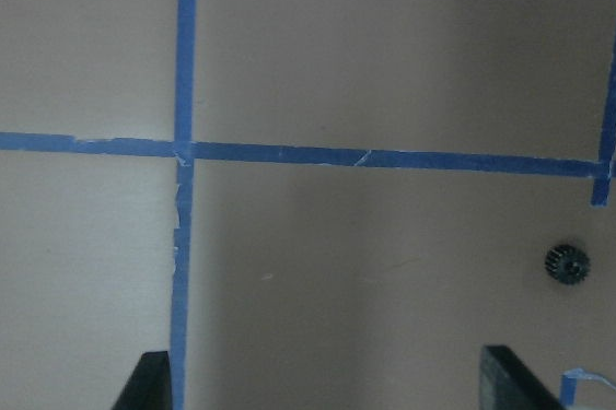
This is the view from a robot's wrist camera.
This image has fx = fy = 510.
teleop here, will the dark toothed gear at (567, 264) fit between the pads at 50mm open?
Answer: yep
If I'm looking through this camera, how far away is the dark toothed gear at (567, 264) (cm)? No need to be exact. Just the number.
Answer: 30
